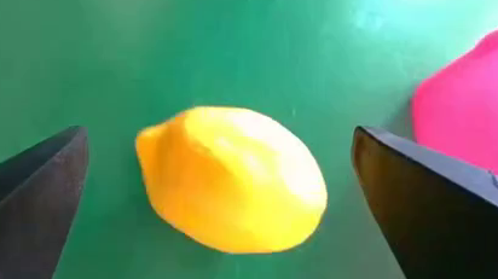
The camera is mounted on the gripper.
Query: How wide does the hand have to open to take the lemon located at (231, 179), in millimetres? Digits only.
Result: 60
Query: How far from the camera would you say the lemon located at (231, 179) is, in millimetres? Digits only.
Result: 116
